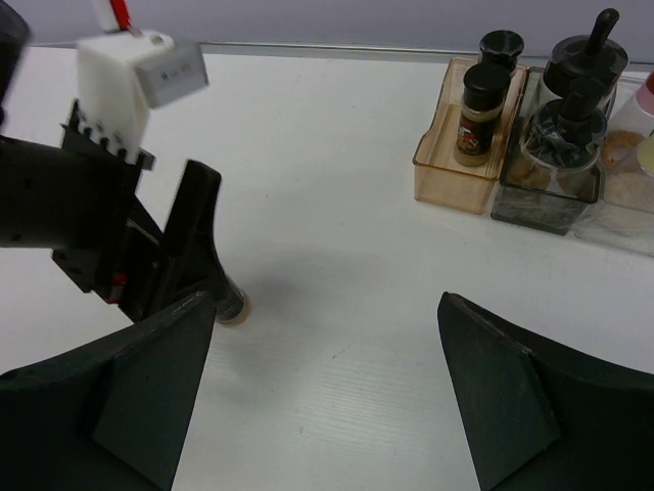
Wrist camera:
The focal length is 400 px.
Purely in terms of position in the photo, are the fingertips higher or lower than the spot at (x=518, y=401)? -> In the photo, the fingertips appear higher than the spot at (x=518, y=401).
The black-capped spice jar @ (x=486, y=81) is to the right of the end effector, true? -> yep
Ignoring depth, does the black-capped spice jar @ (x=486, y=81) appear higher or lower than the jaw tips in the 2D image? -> In the 2D image, the black-capped spice jar @ (x=486, y=81) appears higher than the jaw tips.
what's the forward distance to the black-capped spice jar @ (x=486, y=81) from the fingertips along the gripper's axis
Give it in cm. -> Projected onto the approach axis, the distance from the fingertips to the black-capped spice jar @ (x=486, y=81) comes to 26.6cm.
